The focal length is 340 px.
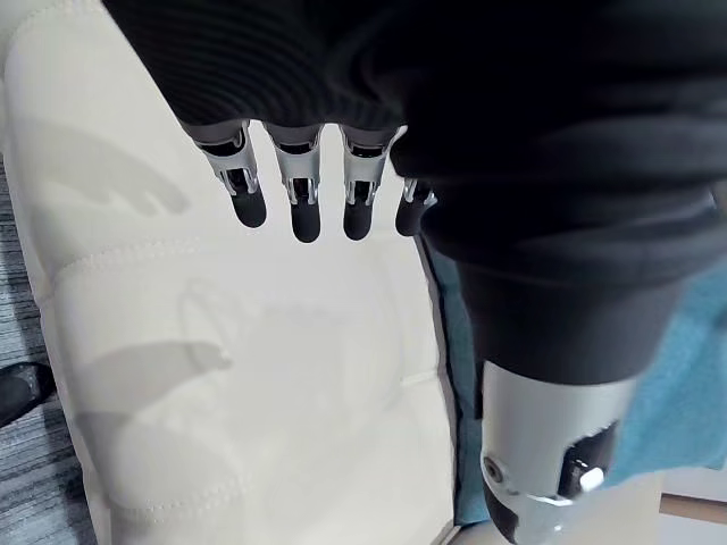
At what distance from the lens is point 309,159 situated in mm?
144

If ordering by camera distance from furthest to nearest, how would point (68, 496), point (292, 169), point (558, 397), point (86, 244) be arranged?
point (68, 496)
point (86, 244)
point (292, 169)
point (558, 397)

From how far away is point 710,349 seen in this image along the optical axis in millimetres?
367

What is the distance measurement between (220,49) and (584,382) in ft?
0.32

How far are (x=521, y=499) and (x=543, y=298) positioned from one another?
0.159 feet

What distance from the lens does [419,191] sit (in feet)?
0.45

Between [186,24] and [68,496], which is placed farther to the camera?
[68,496]

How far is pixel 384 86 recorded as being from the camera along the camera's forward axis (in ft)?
0.22

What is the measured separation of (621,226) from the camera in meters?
0.05

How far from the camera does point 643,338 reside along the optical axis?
61 millimetres

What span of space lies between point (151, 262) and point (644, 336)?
25.6 cm

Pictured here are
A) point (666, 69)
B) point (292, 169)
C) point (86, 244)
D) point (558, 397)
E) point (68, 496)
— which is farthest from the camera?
point (68, 496)

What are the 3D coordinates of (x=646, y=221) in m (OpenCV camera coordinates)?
(0.043, -0.010, 0.054)

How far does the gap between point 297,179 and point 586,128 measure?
12.3 centimetres

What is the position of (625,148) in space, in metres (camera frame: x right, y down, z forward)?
(0.035, -0.019, 0.048)

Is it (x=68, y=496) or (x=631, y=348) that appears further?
(x=68, y=496)

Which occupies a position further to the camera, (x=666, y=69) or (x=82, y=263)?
(x=82, y=263)

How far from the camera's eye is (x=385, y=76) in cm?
6.3

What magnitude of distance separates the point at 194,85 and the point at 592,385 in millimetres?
107

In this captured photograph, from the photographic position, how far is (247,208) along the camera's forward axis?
0.15 meters

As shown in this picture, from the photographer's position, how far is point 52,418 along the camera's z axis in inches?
20.92

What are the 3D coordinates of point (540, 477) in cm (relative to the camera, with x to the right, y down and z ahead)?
(3.6, 4.1, 7.3)

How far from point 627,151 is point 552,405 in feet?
0.15
